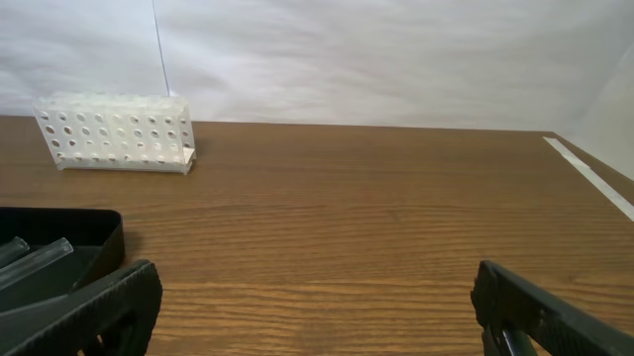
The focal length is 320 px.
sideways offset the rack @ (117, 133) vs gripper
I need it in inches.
Left: 11.2 inches
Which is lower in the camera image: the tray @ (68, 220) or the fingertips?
The fingertips
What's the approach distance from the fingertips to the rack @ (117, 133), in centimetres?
Roughly 30.3 centimetres
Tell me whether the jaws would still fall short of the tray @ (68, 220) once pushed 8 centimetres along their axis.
Yes
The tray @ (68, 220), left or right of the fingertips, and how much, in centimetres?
Left: 25.2 centimetres
